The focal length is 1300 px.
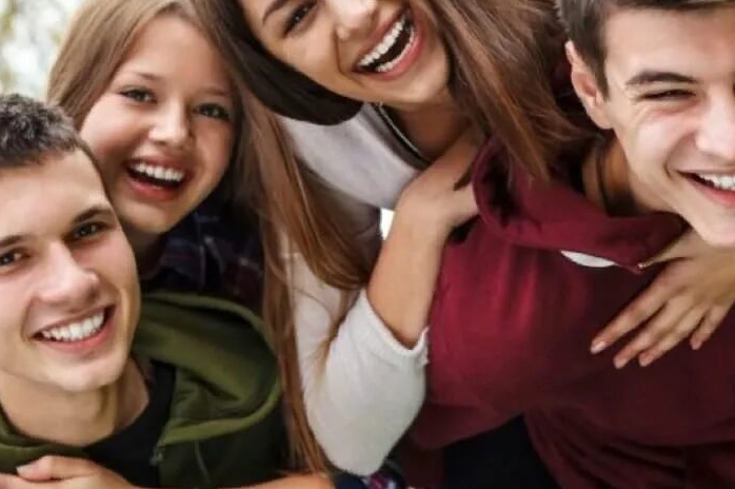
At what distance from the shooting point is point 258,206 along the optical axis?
2624mm

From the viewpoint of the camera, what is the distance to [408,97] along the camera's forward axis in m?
2.26

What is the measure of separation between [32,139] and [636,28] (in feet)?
3.63

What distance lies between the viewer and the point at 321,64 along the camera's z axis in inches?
88.4

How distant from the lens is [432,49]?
2.25 m

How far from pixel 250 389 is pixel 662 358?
78cm

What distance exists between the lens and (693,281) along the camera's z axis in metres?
2.06

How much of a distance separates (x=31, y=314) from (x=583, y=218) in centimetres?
95

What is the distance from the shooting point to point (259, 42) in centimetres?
234

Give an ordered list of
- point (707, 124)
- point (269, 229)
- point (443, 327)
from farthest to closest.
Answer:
point (269, 229)
point (443, 327)
point (707, 124)

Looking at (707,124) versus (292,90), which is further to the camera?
(292,90)

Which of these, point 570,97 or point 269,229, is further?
point 269,229

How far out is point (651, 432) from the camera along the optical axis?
2.27 m

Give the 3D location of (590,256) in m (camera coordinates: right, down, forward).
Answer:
(0.35, 0.02, 2.03)

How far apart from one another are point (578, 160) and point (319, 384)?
2.06 feet

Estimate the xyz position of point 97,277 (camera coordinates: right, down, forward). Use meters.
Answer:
(-0.46, 0.06, 2.28)

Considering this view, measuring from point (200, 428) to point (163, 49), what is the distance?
0.75m

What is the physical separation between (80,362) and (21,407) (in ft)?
0.62

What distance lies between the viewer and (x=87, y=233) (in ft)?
7.72

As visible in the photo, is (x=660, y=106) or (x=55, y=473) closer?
(x=660, y=106)

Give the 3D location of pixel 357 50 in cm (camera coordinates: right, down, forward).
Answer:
(-2, -33, 223)

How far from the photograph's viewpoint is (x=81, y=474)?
2336mm

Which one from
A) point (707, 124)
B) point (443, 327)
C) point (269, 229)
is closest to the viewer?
point (707, 124)
